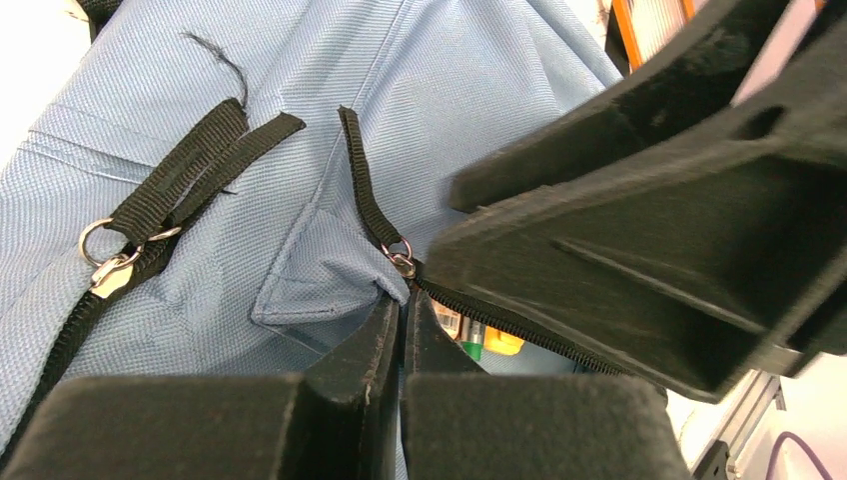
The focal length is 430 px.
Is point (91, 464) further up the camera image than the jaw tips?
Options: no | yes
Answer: no
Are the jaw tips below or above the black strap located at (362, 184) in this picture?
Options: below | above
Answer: below
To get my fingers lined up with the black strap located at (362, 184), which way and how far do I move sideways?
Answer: 1.4 cm left
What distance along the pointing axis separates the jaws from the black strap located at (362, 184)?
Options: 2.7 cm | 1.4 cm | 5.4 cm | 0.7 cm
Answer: 2.7 cm
